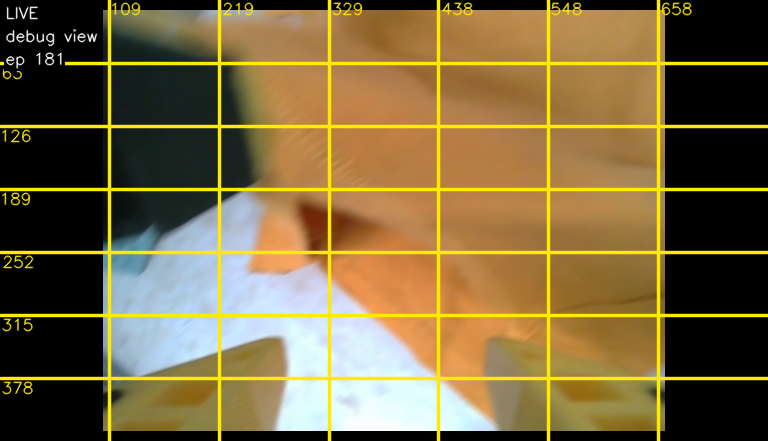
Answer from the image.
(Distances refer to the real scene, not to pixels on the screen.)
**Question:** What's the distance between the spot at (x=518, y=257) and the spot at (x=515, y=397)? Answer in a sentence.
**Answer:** Measured point to point, the spot at (x=518, y=257) and the spot at (x=515, y=397) are 6.6 inches apart.

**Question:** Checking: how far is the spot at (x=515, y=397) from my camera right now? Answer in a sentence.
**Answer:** From the viewpoint of this photo, the spot at (x=515, y=397) is 3.0 inches away.

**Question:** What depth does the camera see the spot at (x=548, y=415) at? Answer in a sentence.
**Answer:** Looking through the camera, the spot at (x=548, y=415) is about 2.4 inches away.

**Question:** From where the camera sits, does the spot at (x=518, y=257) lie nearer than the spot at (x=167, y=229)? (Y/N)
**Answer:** N.

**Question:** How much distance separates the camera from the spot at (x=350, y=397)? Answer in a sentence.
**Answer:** From the lens, the spot at (x=350, y=397) is about 10.2 inches away.

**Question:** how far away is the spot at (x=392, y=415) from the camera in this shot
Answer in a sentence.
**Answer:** The camera sees the spot at (x=392, y=415) at a depth of 9.4 inches.

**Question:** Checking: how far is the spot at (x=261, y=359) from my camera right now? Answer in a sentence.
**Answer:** Measured from the camera, the spot at (x=261, y=359) is 3.1 inches away.

